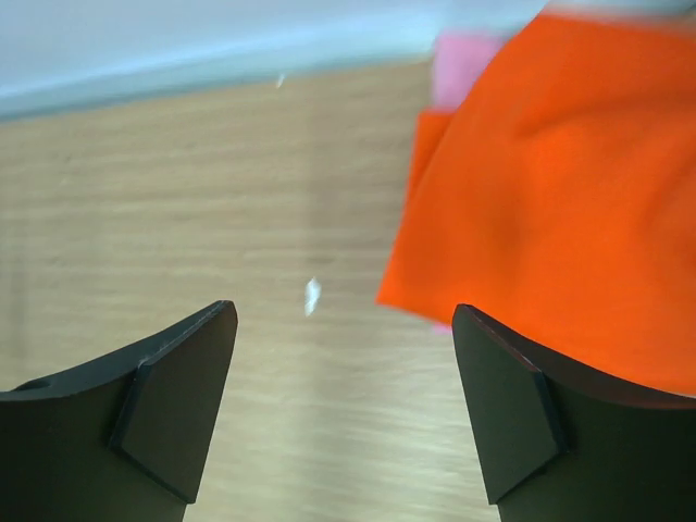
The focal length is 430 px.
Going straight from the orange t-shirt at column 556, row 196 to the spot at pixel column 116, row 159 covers 41 centimetres.
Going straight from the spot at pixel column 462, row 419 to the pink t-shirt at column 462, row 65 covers 26 centimetres.
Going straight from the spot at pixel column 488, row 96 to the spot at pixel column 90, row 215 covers 41 centimetres.
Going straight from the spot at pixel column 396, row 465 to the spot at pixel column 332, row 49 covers 34 centimetres.
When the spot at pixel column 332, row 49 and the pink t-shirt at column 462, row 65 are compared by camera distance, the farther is the spot at pixel column 332, row 49.
